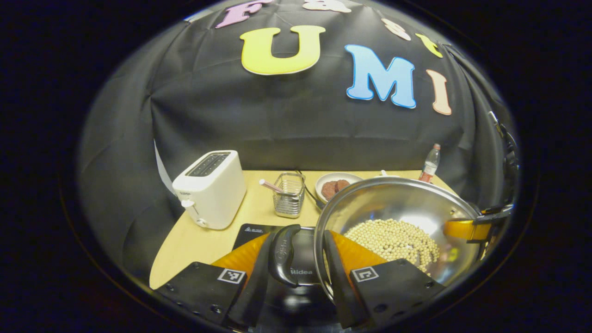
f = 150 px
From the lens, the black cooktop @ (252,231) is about 312 mm away.
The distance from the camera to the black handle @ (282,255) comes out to 102 mm.
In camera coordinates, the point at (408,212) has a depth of 209 mm.
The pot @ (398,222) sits 201 mm from the camera.
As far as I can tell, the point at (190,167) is 357 mm from the camera.
